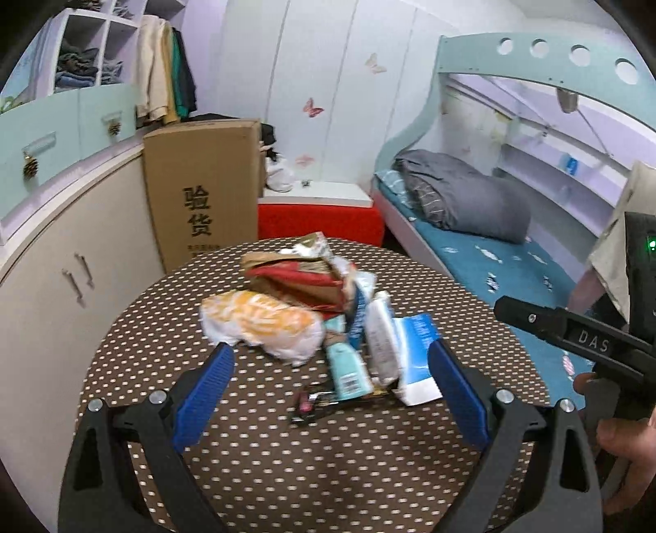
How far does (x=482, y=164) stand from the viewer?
5.609ft

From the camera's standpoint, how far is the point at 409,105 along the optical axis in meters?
1.36

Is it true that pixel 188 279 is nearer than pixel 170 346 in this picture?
No

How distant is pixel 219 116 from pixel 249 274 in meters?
1.33

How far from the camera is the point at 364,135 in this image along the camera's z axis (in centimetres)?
147.1

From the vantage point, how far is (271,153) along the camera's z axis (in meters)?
1.30

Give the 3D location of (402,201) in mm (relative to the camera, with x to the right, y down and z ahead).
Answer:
(435, -430, 1421)

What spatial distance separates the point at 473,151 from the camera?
63.98 inches

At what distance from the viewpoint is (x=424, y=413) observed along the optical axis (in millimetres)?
208

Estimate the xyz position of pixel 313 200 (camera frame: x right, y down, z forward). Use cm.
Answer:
(-9.4, -41.5, 138.7)

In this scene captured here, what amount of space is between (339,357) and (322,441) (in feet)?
0.27

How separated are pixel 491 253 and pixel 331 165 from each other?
44.62 inches

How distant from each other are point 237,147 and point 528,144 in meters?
2.13

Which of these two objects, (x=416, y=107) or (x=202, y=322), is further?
(x=416, y=107)

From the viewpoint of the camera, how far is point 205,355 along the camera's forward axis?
0.22 meters

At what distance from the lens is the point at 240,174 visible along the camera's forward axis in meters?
0.84

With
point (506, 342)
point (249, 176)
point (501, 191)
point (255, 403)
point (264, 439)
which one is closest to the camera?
point (264, 439)

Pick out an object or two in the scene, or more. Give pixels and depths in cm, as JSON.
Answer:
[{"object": "round dotted table", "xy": [287, 472], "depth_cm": 15.2}, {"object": "teal tube", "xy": [347, 365], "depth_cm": 21.8}, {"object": "red packet", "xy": [304, 283], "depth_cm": 24.0}, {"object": "small dark wrapper", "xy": [312, 404], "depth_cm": 19.3}, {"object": "crumpled orange-and-white wrapper", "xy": [263, 324], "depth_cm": 22.1}]
